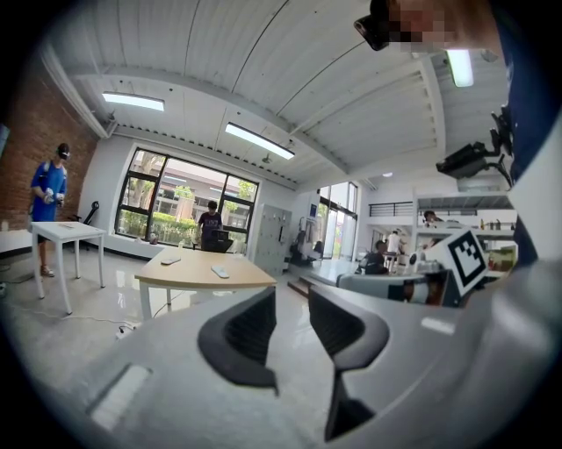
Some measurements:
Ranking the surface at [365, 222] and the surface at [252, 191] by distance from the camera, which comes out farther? The surface at [365, 222] sits farther back.
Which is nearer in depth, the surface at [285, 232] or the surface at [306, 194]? The surface at [285, 232], it seems.
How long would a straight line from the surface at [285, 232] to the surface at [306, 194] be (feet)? It's about 5.7 feet.
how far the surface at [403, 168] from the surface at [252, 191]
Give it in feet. 11.8 feet or so.
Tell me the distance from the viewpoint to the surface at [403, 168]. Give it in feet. Maybe 5.4 feet.
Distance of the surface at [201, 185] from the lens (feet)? I'd estimate 9.7 feet.
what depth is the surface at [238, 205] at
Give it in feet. The depth is 11.5 feet.
